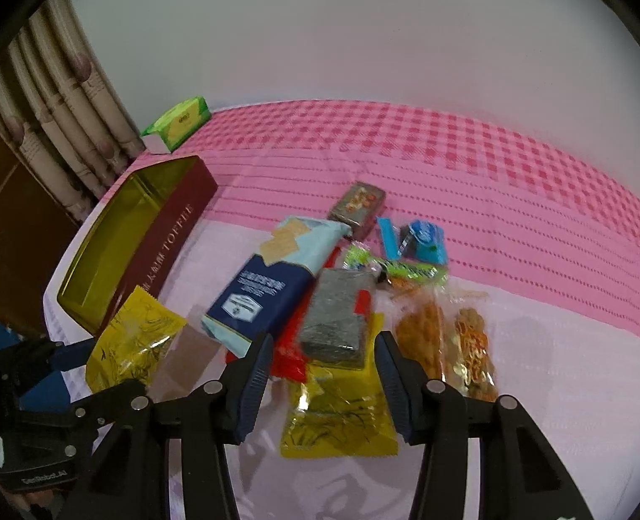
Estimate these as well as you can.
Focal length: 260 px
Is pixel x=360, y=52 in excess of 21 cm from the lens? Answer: yes
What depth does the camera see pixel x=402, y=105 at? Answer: Roughly 33.1 cm.
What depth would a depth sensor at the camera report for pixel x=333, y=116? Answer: Maybe 34.7 cm.
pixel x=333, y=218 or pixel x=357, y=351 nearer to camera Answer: Pixel x=357, y=351.
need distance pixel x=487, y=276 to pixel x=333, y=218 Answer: ~13.3 cm
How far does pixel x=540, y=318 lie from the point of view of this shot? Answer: Depth: 14.3 cm.
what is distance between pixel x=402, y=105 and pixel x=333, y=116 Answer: Just about 10.8 cm.
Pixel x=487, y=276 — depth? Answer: Approximately 17.2 cm.
